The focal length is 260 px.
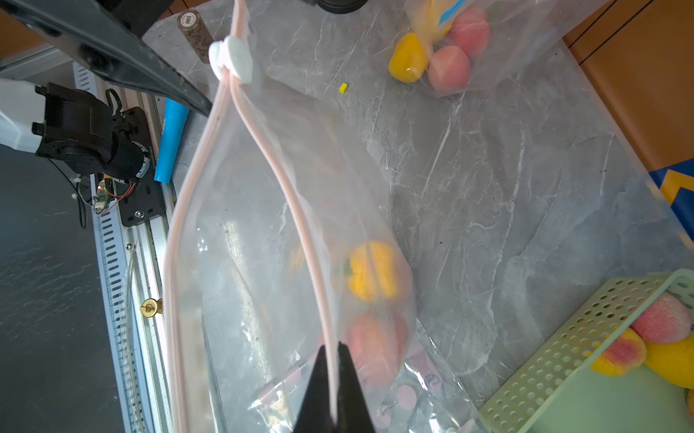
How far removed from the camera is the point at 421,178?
41.8 centimetres

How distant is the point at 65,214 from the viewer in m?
0.413

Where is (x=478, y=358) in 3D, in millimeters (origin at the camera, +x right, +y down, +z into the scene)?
(182, 184, 371)

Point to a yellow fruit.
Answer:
[372,271]

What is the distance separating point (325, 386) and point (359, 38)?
1.727 ft

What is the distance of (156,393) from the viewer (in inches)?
14.41

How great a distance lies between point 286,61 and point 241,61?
1.405 ft

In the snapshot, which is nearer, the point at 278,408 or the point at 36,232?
the point at 278,408

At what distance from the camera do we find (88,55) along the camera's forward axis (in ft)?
0.344

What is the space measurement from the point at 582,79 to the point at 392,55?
12.54 inches

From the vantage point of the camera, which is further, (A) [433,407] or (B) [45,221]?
(B) [45,221]

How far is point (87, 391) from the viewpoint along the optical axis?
0.367 meters

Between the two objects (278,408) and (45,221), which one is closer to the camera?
(278,408)

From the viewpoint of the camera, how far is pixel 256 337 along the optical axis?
1.245ft

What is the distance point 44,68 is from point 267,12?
452 mm

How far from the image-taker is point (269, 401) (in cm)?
36.2

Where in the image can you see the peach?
(372, 345)

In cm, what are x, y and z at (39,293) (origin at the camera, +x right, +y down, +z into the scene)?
(-49.9, 11.7, 39.1)

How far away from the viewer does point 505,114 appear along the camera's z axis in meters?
0.436
